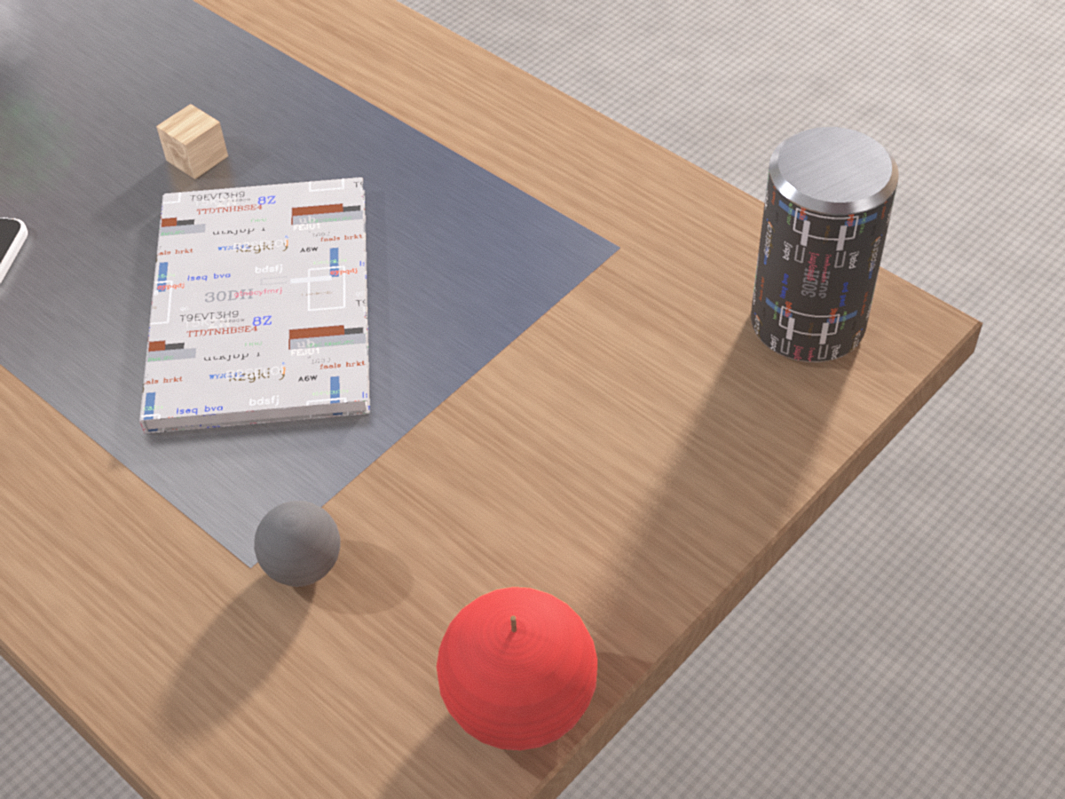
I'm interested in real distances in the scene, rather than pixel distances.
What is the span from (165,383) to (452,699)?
275mm

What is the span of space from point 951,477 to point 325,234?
103.9cm

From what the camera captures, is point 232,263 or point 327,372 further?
point 232,263

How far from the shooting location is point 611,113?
2140mm

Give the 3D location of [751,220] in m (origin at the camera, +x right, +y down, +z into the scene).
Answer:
(0.135, -0.110, 0.904)

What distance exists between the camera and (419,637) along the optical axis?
72.5 cm

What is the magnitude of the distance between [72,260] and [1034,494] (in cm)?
118.2

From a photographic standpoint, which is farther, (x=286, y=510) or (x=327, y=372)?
(x=327, y=372)

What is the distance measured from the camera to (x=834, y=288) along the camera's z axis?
779mm

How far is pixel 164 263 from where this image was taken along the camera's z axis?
879 millimetres

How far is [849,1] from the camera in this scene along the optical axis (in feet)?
7.52

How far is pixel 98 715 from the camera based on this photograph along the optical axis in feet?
2.31

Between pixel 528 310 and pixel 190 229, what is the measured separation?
8.50 inches

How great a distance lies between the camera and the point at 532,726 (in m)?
0.65

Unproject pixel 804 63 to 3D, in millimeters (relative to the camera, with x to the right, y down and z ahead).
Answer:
(407, -503, 2199)

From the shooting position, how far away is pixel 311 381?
2.680ft

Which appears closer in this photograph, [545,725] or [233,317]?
[545,725]

